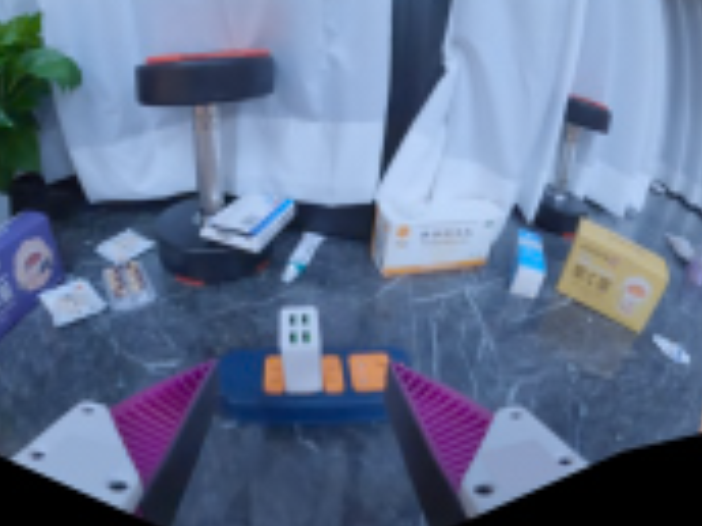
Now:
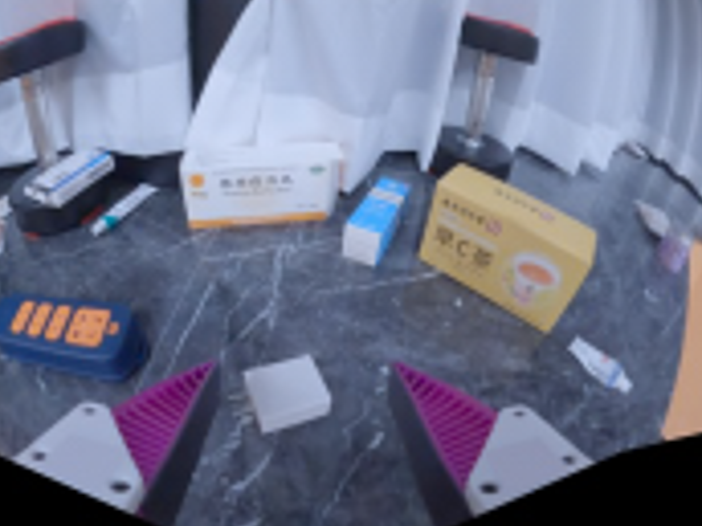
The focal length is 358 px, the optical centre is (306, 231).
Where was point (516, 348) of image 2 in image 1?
[625, 344]
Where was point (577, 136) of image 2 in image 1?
[624, 185]
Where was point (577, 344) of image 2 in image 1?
[656, 337]
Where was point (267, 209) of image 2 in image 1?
[448, 257]
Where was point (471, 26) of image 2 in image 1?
[574, 105]
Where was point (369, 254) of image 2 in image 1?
[533, 289]
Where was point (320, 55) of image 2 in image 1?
[491, 128]
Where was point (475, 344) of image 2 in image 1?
[607, 344]
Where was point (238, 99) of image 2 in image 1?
[424, 161]
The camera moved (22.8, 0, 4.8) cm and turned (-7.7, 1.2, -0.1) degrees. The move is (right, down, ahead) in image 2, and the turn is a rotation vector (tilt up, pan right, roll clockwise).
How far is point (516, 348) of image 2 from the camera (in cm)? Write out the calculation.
Match in image 1: (625, 344)
Lens distortion: too large to triangulate
Depth ≈ 28.4 cm
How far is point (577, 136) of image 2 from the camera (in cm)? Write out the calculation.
Match in image 1: (624, 185)
Lens distortion: too large to triangulate
Depth ≈ 55.7 cm
